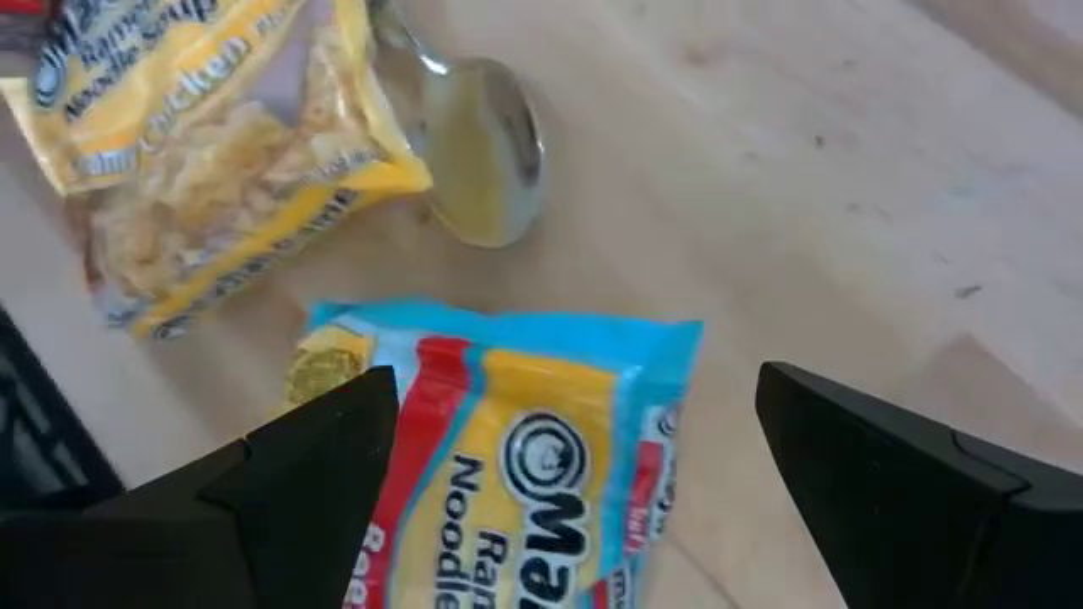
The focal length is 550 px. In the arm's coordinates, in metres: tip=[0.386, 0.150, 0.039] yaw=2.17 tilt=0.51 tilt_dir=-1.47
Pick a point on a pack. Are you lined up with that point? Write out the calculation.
Pack: pixel (576, 388)
Spot straight below the gripper: (607, 384)
Error right in the image: about -0.008 m
Error up in the image: about -0.002 m
Image right, in the arm's axes = (cos(yaw), sin(yaw)) = (cos(2.17), sin(2.17)) = (-0.564, 0.826)
Image up, in the arm's axes = (-sin(yaw), cos(yaw)) = (-0.826, -0.564)
Move = error right * image right + error up * image up = -0.008 * (-0.564, 0.826) + (-0.002) * (-0.826, -0.564) = (0.006, -0.005) m
Target = tip + move = (0.386, 0.150) + (0.006, -0.005) = (0.392, 0.145) m
Distance to move = sqrt(0.006^2 + (-0.005)^2) = 0.008 m
Lined up (within 0.02 m)? 0.008 < 0.02, so yes
